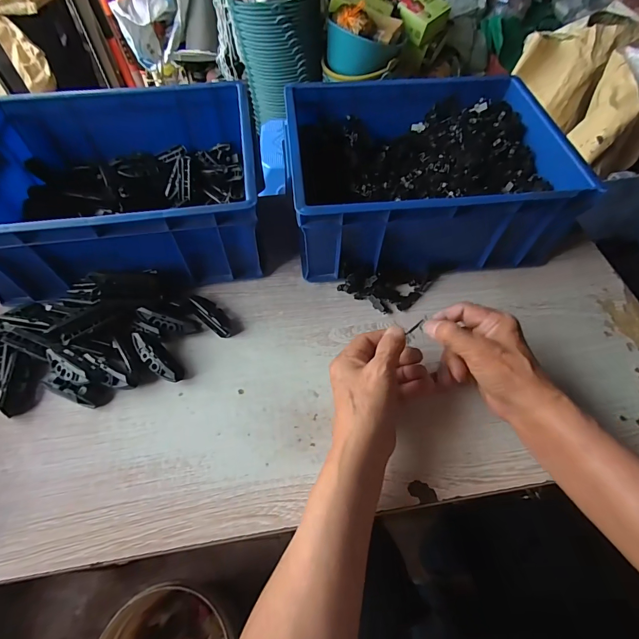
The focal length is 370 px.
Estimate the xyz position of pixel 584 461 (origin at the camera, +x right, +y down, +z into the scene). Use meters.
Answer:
(0.212, 0.114, 0.292)

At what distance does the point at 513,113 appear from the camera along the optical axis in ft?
1.685

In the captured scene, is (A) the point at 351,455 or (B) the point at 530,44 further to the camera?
(B) the point at 530,44

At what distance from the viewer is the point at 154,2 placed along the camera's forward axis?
1.297m

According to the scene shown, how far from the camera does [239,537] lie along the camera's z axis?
1.087 ft

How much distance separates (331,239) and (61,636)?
113.2 cm

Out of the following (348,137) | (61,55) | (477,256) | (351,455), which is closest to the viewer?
(351,455)

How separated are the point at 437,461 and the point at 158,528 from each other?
270 millimetres

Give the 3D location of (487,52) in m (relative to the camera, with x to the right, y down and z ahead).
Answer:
(0.863, -1.373, 1.876)

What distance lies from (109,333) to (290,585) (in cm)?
31.6

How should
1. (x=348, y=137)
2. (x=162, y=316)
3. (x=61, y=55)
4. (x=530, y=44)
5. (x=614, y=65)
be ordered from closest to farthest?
1. (x=162, y=316)
2. (x=348, y=137)
3. (x=614, y=65)
4. (x=530, y=44)
5. (x=61, y=55)

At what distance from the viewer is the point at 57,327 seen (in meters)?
0.396

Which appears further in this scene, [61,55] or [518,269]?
[61,55]

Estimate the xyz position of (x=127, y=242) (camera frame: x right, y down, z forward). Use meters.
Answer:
(-0.210, -0.084, 0.400)

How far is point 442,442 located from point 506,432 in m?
0.067

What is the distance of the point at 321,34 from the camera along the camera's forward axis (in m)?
1.304

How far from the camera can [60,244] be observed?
38.9cm

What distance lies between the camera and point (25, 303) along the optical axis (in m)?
0.444

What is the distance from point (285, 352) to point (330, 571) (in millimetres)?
223

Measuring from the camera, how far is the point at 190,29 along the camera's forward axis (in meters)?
1.354

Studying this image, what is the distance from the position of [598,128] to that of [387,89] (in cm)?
92.2

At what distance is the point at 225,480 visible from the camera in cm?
35.5

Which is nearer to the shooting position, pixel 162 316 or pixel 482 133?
pixel 162 316
